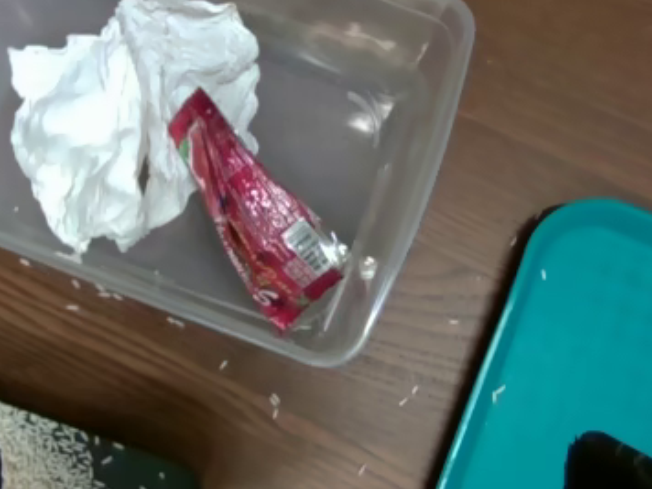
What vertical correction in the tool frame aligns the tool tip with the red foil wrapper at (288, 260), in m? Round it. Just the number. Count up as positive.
-0.09
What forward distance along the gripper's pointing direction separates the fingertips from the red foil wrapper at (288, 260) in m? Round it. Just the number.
0.23
